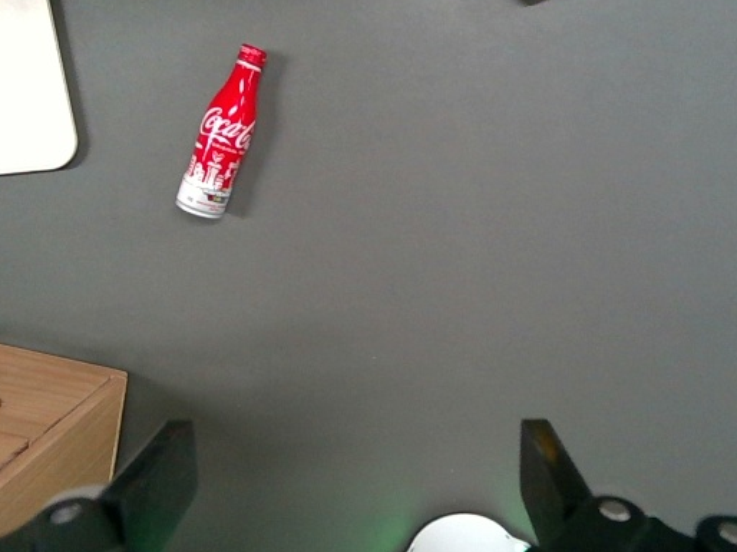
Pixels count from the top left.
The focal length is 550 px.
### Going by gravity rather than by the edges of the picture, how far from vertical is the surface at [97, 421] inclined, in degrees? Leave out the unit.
2

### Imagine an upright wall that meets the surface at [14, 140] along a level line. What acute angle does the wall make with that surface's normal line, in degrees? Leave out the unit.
1

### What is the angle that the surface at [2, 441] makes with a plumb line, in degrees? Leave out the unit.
2

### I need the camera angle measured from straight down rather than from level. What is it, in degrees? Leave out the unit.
16

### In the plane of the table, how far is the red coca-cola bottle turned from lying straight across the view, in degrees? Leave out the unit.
67

